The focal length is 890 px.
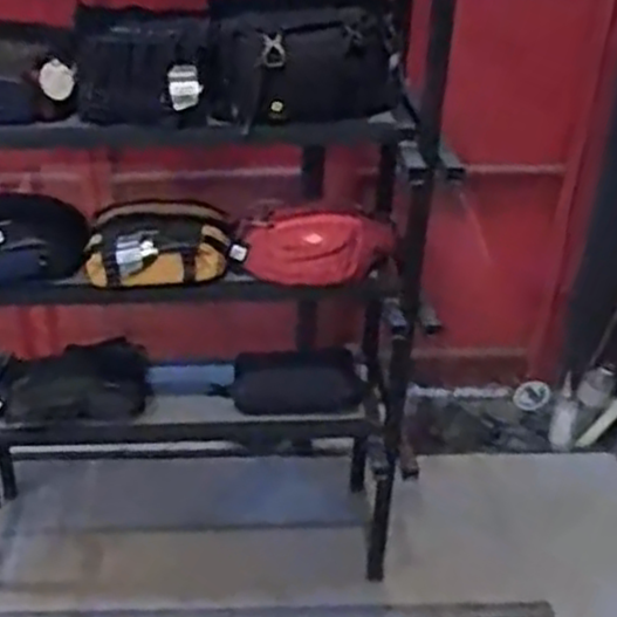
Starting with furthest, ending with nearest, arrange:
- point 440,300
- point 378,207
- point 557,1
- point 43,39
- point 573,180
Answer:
point 440,300 → point 573,180 → point 557,1 → point 378,207 → point 43,39

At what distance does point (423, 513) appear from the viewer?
196.4 centimetres

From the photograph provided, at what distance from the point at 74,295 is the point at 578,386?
4.501 ft

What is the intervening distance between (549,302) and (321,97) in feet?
3.810

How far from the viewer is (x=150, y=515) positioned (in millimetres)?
2222

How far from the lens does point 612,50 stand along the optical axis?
6.761 feet

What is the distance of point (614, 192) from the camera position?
86.80 inches

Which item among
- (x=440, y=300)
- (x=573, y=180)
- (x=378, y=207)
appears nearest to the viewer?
(x=378, y=207)

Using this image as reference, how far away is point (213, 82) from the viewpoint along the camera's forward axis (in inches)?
54.12

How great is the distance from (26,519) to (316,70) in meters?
1.320

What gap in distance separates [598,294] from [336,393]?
852 millimetres

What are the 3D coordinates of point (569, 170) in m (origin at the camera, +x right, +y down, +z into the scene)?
(0.633, -0.336, 2.210)

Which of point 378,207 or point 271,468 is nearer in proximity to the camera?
point 378,207

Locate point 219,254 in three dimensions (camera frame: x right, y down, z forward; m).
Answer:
(-0.156, -0.094, 1.545)

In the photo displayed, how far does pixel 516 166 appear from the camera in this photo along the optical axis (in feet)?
7.400

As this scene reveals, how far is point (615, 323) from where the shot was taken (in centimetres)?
229.4

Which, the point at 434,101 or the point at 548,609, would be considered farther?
the point at 548,609

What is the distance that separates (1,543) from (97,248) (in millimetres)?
947

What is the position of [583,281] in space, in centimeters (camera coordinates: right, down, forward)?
(69.0, -6.8, 229.4)

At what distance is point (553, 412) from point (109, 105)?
1474 mm

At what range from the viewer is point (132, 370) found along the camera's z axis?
1.865 meters

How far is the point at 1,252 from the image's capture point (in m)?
1.465
